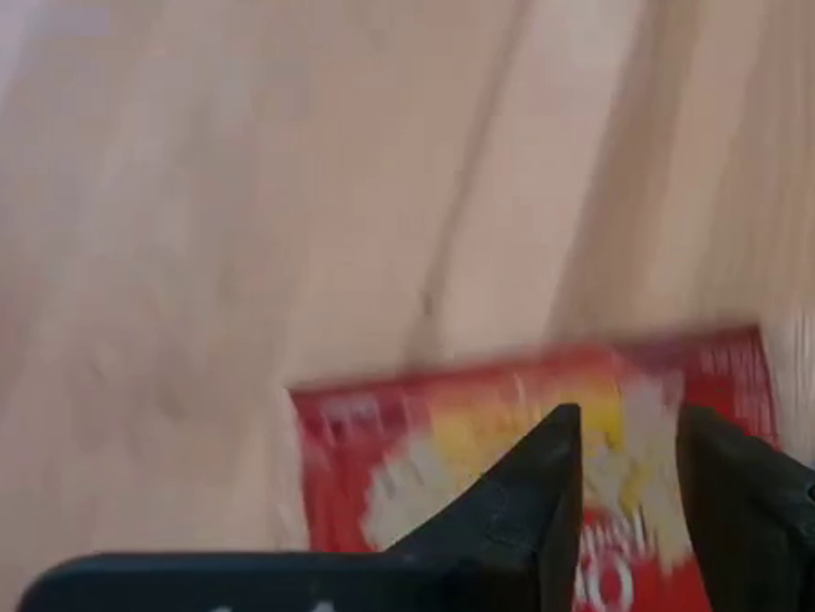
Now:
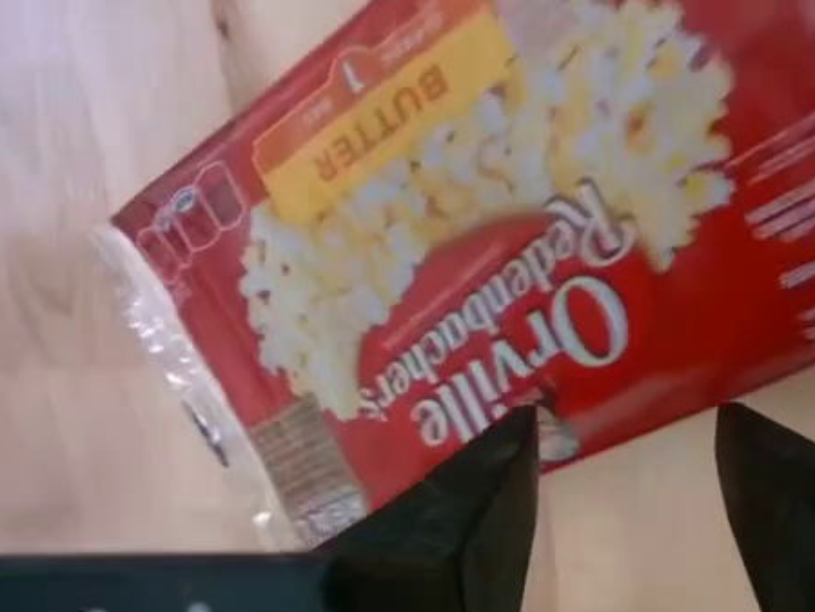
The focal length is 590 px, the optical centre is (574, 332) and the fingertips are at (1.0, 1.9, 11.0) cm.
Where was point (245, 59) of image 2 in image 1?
[435, 332]
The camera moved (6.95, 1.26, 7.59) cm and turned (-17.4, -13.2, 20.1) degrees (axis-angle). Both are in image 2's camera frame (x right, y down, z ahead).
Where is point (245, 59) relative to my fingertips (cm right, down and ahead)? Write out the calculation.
Same point in image 1: (435, 332)
Lens distortion: small
Corrected for the turn = (435, 332) rotated by (17.4, 13.2, -20.1) degrees = (546, 178)
Disparity in x = 546 - 245 = 301 px
Pixels from centre = 546 - 574 = -28 px
Depth = (focal length · move right - pixels from centre · move ahead) / disparity = (590 · 6.95 - (-28) · 7.59) / 301 = (4100.5 - (-212.52)) / 301 = 4313.02 / 301 = 14.3 cm
Right of the camera ≈ -8.1 cm
Down from the camera ≈ -6.7 cm
From the fingertips = (right, down, depth) - fingertips = (-8.1, -6.7, 14.3) - (1.0, 1.9, 11.0) = (-9.1, -8.6, 3.3) cm
Would the fingertips close on that exact spot? no
